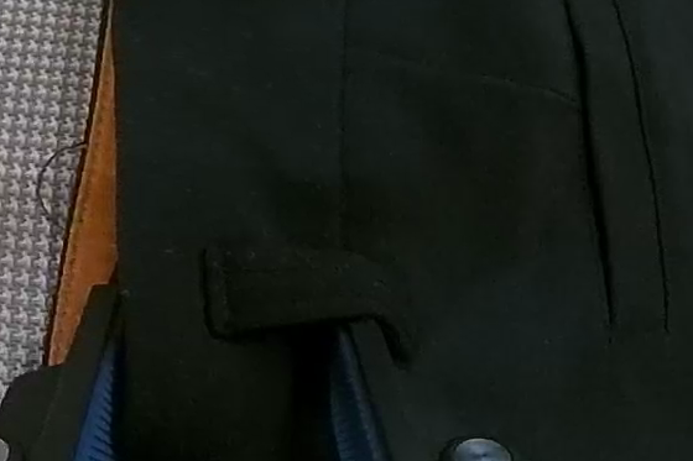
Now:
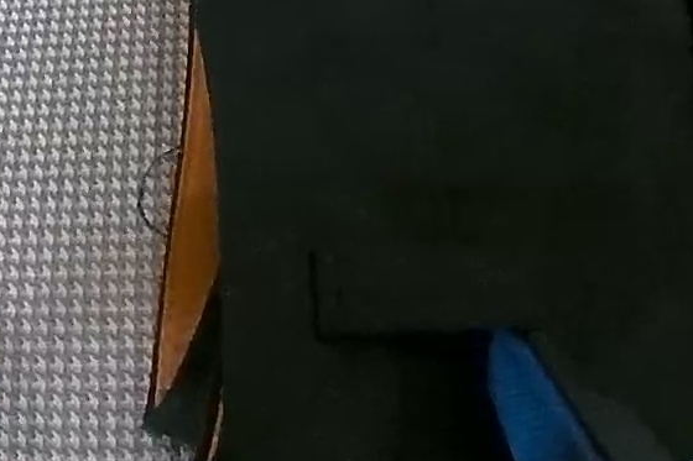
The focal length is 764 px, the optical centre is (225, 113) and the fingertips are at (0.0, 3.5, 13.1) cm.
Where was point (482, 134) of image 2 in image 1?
[375, 170]
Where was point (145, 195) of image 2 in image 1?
[44, 184]
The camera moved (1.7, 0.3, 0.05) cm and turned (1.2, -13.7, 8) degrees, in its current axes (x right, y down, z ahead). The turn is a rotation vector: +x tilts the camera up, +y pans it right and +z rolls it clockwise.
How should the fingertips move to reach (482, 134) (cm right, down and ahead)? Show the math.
Match in image 1: (375, 170)
Lens distortion: small
Without the rotation = (375, 170) rotated by (-1.2, 13.7, -8) degrees = (586, 155)
Parallax in x = 586 - 482 = 104 px
Pixels from centre = 586 - 225 = 361 px
Depth = (focal length * move right - pixels from centre * move ahead) / parallax = (764 * 1.7 - 361 * 0.05) / 104 = (1298.8 - 18.05) / 104 = 1280.75 / 104 = 12.3 cm
Right of the camera ~ 4.3 cm
Down from the camera ~ 0.4 cm
From the fingertips = (right, down, depth) - fingertips = (4.3, 0.4, 12.3) - (0.0, 3.5, 13.1) = (4.3, -3.1, -0.8) cm
Between the fingers? no
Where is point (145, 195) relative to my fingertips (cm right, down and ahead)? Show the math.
Match in image 1: (44, 184)
Lens distortion: small
Without the rotation = (44, 184) rotated by (-1.2, 13.7, -8) degrees = (242, 210)
Parallax in x = 242 - 145 = 97 px
Pixels from centre = 242 - 225 = 17 px
Depth = (focal length * move right - pixels from centre * move ahead) / parallax = (764 * 1.7 - 17 * 0.05) / 97 = (1298.8 - 0.85) / 97 = 1297.95 / 97 = 13.4 cm
Right of the camera = (x - centre x) * depth / focal length = (145 - 225) * 13.4 / 764 = -1.4 cm
Down from the camera = (y - centre y) * depth / focal length = (195 - 113) * 13.4 / 764 = 1.4 cm
From the fingertips = (right, down, depth) - fingertips = (-1.4, 1.4, 13.4) - (0.0, 3.5, 13.1) = (-1.4, -2.1, 0.3) cm
Between the fingers? no
